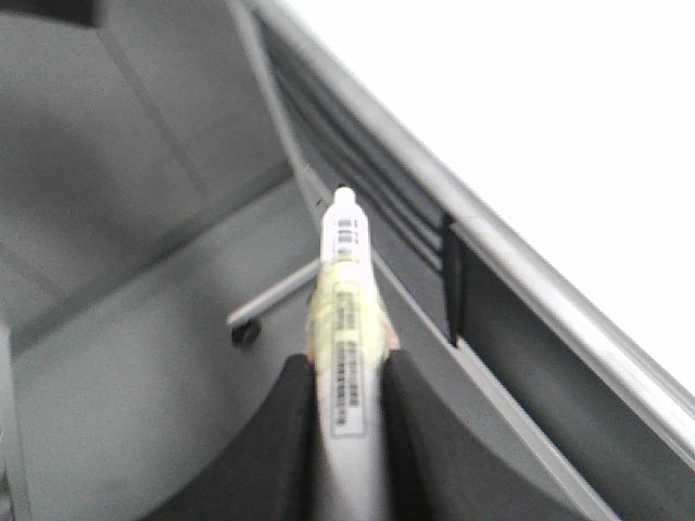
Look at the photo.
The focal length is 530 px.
The estimated depth of the point at (561, 149) from the camera is 10.7 inches.
From the camera's viewpoint, the closer of the point at (206, 110) and the marker located at (344, 292) is the marker located at (344, 292).
The estimated depth of the point at (36, 287) from the camera is 48.6 inches.
Measured from the camera, the point at (65, 244) sits behind the point at (548, 93) by 35.8 inches.
The image puts the point at (617, 73) at a depth of 10.8 inches.
From where the picture was taken, the point at (665, 380) is about 9.6 inches away.
Straight-line distance, the marker located at (344, 292) to the point at (665, 380): 7.8 inches.
The point at (36, 287) lies at a distance from the point at (617, 73) of about 51.3 inches.
